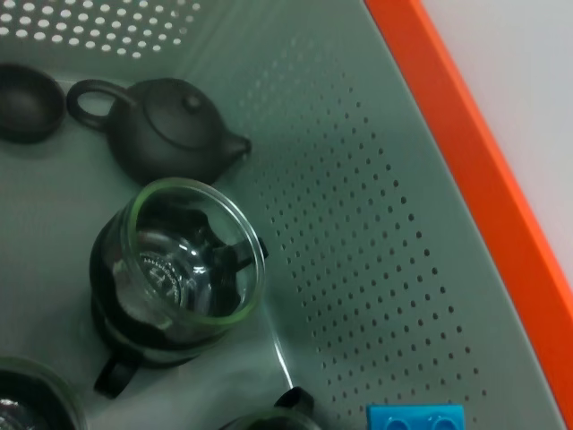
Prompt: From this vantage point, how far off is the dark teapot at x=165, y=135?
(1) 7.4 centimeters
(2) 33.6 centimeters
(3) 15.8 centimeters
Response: 2

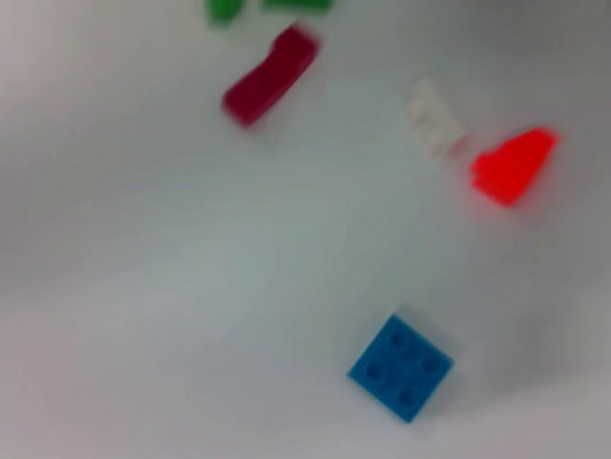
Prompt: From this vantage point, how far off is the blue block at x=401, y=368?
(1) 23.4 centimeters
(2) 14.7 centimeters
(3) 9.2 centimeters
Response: 1

